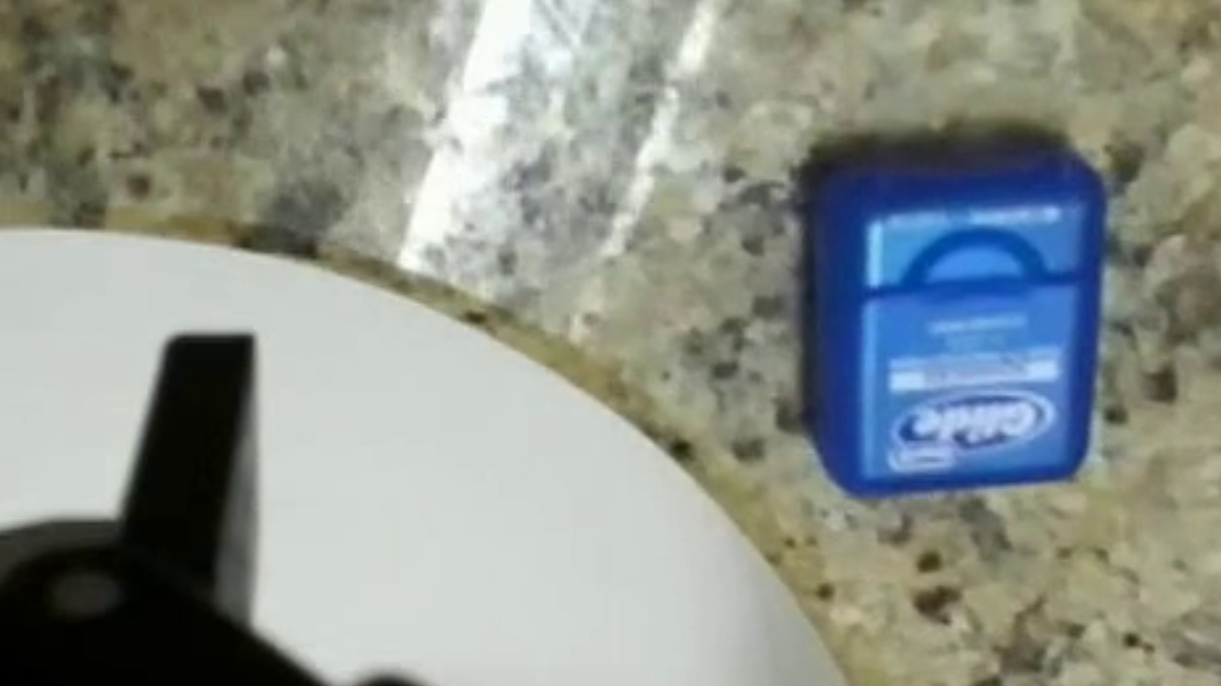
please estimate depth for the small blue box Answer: Roughly 27.5 cm
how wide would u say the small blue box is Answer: Roughly 4.1 cm
